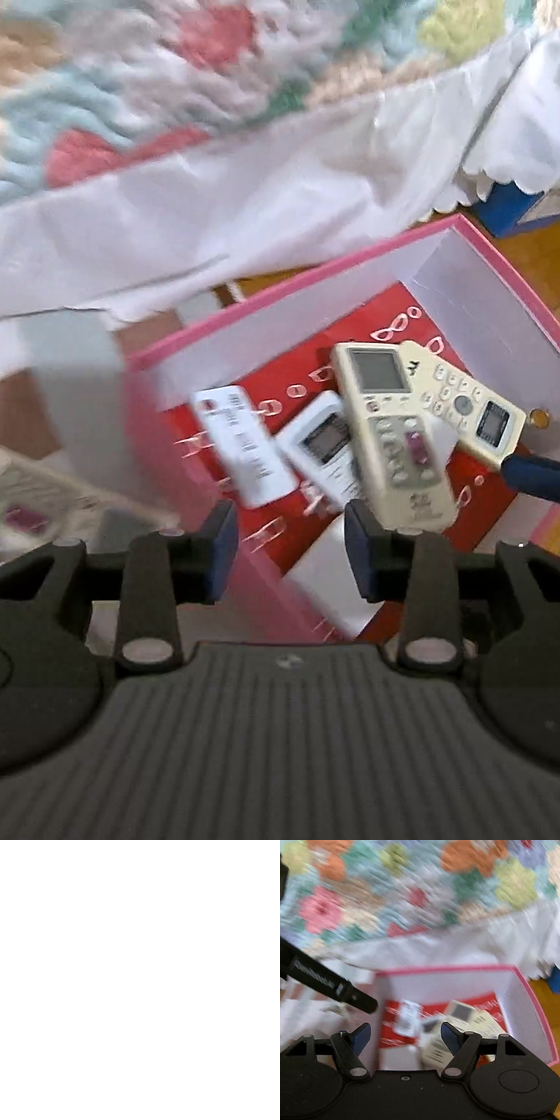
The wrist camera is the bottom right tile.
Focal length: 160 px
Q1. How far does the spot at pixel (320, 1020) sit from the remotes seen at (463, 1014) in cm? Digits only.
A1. 34.2

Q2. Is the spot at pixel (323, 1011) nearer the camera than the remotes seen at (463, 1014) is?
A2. No.

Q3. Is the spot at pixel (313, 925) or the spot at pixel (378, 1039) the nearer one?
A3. spot at pixel (378, 1039)

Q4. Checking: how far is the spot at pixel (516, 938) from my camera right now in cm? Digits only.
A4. 31.7

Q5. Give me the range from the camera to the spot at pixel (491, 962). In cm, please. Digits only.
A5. 37.4

